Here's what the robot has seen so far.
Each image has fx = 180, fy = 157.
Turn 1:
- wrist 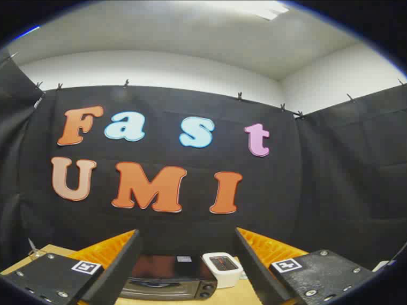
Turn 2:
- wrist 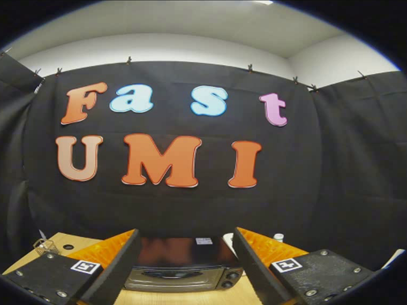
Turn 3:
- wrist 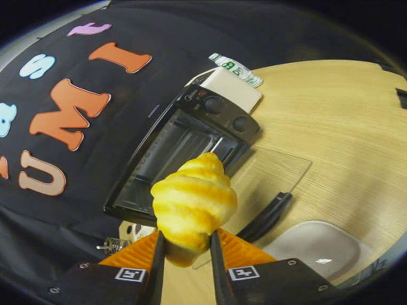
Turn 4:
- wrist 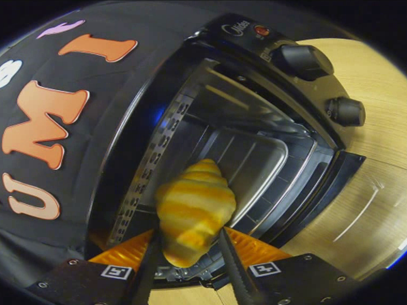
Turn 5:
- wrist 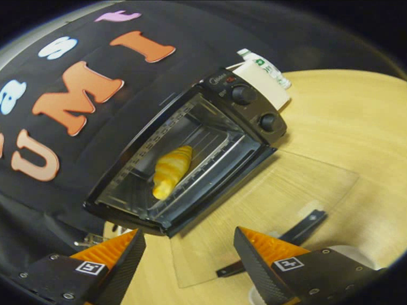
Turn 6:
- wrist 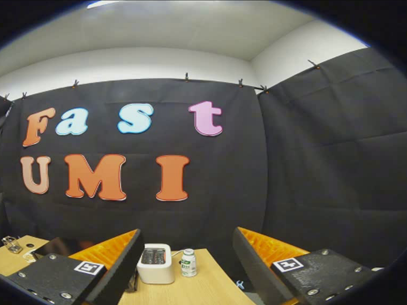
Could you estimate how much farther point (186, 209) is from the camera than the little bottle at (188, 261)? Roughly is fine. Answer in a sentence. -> Relative to the camera, point (186, 209) is deeper than the little bottle at (188, 261) by 13 in.
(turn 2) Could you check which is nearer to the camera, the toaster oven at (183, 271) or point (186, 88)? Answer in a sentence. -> From the camera's viewpoint, the closer of the toaster oven at (183, 271) and point (186, 88) is the toaster oven at (183, 271).
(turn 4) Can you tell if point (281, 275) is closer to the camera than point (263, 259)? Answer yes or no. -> yes
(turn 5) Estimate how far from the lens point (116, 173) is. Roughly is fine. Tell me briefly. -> The z-distance from the camera to point (116, 173) is 9 in.
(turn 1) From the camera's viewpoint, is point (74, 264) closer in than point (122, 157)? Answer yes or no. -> yes
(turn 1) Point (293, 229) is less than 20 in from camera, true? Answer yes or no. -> no
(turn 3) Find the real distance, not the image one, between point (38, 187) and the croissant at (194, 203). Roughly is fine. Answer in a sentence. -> The distance of point (38, 187) from the croissant at (194, 203) is about 38 in.
